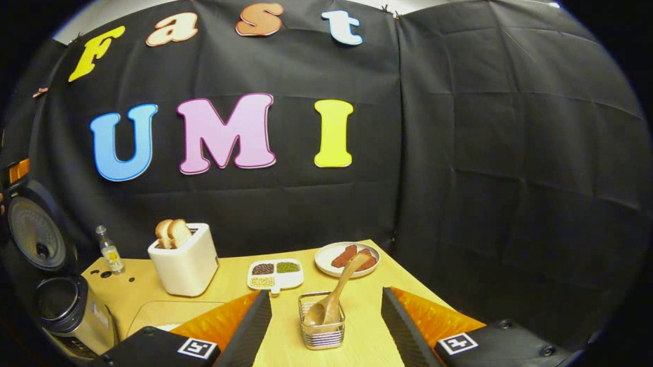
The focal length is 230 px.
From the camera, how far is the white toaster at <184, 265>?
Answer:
Roughly 442 millimetres.
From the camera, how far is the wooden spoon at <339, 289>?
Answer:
Roughly 369 millimetres.
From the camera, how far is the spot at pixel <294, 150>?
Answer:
Roughly 865 millimetres.
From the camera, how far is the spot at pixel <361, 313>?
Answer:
Roughly 426 millimetres.
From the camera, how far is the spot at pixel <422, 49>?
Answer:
Roughly 932 millimetres.
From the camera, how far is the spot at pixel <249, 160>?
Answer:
Roughly 797 millimetres.
